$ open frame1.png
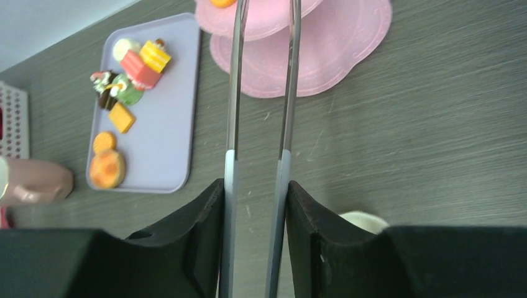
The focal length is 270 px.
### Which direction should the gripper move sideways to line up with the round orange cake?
left

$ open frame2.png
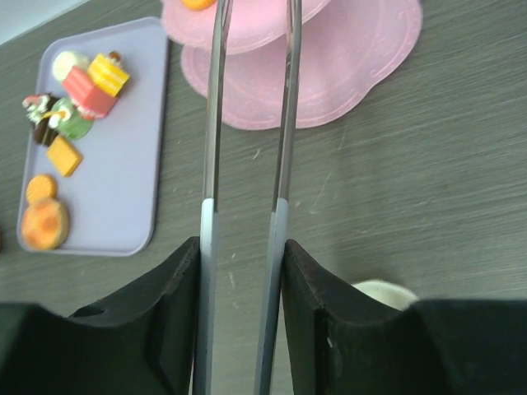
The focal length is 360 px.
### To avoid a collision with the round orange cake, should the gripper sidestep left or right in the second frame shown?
right

